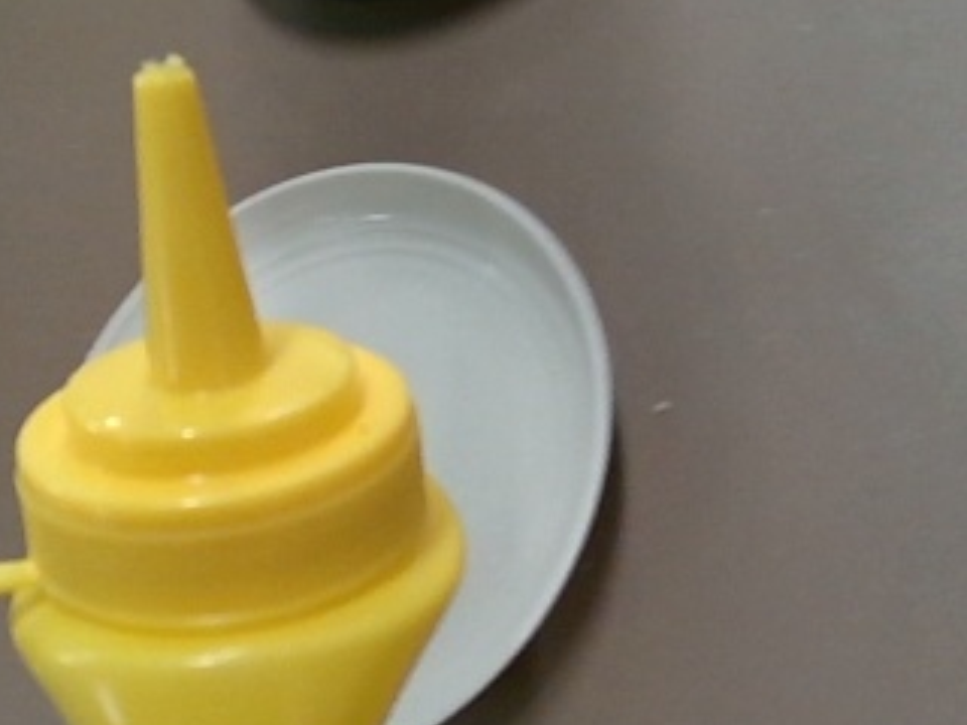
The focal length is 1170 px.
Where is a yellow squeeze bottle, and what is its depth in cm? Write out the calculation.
Pixel: (243, 542)
Endpoints: (26, 521), (417, 648)
Span in the image = sqrt((417 - 26)^2 + (648 - 521)^2) = 411 px
Actual span: about 3.9 cm
Depth = focal length * actual span / span in the image = 1170 * 3.9 / 411 = 11.1 cm
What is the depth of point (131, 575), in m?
0.105
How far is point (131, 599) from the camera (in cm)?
10.6
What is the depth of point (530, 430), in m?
0.339
